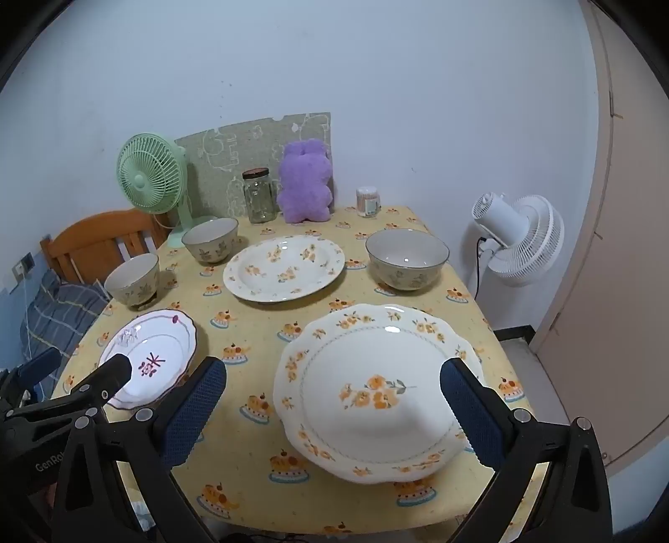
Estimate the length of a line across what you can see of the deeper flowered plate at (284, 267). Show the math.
Physical span ~ 20.2 cm
Edge pixels: (223, 277), (345, 260)
Span in the image = sqrt((345 - 223)**2 + (277 - 260)**2) = 123 px
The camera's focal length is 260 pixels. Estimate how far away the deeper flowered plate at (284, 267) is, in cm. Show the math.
Distance from the camera = focal length * physical span / span in the image = 260 * 20.2 / 123 = 42.7 cm
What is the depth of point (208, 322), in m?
0.36
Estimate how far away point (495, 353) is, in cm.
27.8
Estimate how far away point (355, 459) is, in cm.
18.5
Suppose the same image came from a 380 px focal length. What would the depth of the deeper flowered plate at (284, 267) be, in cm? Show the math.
Distance from the camera = focal length * physical span / span in the image = 380 * 20.2 / 123 = 62.4 cm
